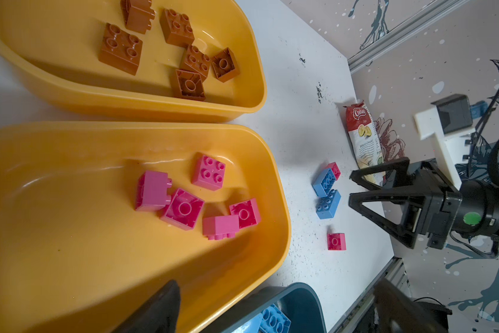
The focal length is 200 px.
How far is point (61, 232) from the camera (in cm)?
16.1
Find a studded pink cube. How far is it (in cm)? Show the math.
Position in the image: (209, 171)
Edge pixels: (195, 168), (223, 177)
Apparent size = sqrt((223 - 195)**2 + (177 - 168)**2) = 29 px
Real size ~ 3.4 cm
Distance from the camera = focal length * real size / apparent size = 200 * 3.4 / 29 = 23.4 cm
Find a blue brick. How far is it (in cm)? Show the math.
Position in the image: (328, 203)
Edge pixels: (322, 218), (333, 189)
Apparent size = sqrt((333 - 322)**2 + (218 - 189)**2) = 31 px
Real size ~ 6.5 cm
Distance from the camera = focal length * real size / apparent size = 200 * 6.5 / 31 = 41.9 cm
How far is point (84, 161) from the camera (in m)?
0.173
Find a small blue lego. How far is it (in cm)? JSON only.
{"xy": [275, 325], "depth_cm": 26.9}
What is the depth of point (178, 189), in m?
0.209
